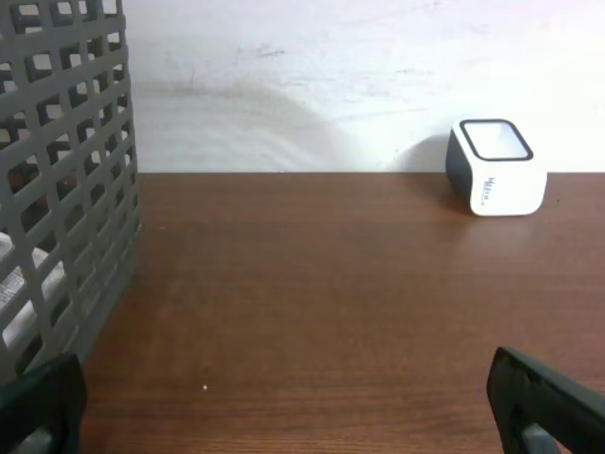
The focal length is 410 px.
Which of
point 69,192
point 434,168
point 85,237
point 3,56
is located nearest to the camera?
point 3,56

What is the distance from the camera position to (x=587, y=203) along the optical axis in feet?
1.787

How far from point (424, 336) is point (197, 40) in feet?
1.508

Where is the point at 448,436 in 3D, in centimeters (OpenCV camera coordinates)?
(9.3, 13.5, 26.3)

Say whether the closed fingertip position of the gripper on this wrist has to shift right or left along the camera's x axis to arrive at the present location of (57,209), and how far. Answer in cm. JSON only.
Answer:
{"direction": "left", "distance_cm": 14.1}

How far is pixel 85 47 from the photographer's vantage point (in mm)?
254

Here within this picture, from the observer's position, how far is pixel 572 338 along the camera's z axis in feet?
1.111

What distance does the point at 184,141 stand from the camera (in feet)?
2.002

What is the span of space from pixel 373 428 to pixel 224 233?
0.906 ft

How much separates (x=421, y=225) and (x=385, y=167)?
0.529 ft

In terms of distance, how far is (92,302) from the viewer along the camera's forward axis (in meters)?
0.307

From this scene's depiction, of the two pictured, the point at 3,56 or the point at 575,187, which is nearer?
the point at 3,56

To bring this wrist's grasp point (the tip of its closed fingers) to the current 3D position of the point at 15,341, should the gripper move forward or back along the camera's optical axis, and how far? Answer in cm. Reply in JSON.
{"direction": "forward", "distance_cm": 11.0}

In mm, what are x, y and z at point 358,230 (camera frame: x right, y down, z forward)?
(66, 4, 485)

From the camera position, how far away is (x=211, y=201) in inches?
21.57

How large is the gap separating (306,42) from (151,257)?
340 millimetres

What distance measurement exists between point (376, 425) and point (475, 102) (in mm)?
475

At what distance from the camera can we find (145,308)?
36.2cm

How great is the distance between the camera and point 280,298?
1.242 feet

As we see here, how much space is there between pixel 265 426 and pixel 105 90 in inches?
10.17

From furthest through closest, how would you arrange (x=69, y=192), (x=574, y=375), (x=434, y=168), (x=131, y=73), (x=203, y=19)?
(x=434, y=168)
(x=131, y=73)
(x=203, y=19)
(x=574, y=375)
(x=69, y=192)

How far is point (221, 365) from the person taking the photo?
310 millimetres

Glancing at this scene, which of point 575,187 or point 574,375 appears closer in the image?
point 574,375

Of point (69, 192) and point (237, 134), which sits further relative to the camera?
point (237, 134)

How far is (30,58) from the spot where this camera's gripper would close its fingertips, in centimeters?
21.2

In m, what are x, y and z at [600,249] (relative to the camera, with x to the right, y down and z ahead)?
(0.326, 0.024, 0.453)

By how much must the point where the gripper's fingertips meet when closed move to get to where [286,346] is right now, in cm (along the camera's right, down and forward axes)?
(-0.9, 6.2, 23.3)
